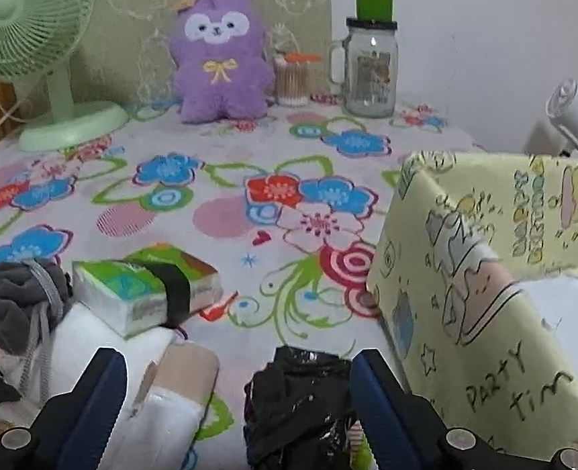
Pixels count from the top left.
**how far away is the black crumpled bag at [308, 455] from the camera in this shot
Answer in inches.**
5.3 in

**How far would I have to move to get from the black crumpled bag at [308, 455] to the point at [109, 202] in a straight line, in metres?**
0.303 m

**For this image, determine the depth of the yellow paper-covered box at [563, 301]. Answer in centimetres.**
23.4 cm

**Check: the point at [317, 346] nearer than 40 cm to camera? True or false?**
true

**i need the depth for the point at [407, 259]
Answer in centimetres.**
18.9 cm

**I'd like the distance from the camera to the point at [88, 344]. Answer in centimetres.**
18.5 cm

